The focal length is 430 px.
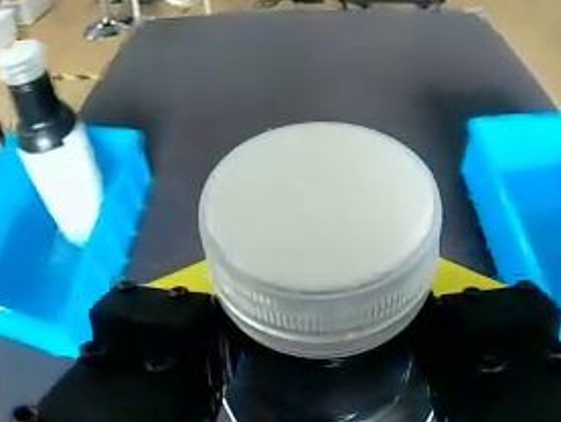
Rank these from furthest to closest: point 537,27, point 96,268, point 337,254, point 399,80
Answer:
point 537,27
point 399,80
point 96,268
point 337,254

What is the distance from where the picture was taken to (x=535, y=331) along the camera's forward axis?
80 mm

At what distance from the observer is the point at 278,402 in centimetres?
10.0

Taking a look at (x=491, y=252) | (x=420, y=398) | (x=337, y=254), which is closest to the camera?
(x=337, y=254)

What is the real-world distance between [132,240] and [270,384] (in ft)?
1.11

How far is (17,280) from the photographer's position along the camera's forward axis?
369mm

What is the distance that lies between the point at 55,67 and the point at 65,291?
222.3cm

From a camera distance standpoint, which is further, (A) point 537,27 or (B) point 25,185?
(A) point 537,27

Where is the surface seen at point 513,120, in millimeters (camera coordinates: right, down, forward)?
(235, -83, 382)

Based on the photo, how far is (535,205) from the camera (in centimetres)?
39.2

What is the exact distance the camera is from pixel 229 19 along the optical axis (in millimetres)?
725

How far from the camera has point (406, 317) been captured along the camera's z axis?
0.09 metres

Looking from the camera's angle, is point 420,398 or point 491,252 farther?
point 491,252

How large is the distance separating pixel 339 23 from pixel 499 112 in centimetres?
33.9

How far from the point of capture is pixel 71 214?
366 mm

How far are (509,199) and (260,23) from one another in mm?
551

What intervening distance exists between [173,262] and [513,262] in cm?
29.8

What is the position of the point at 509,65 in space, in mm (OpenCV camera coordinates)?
(365, -219, 585)

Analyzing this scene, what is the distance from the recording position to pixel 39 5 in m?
2.63

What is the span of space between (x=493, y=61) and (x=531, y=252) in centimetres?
43.4

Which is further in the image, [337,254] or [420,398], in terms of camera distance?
[420,398]

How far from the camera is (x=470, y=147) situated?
0.41 metres

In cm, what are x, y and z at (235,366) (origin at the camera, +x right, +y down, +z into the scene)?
(-1.2, 4.1, 10.7)
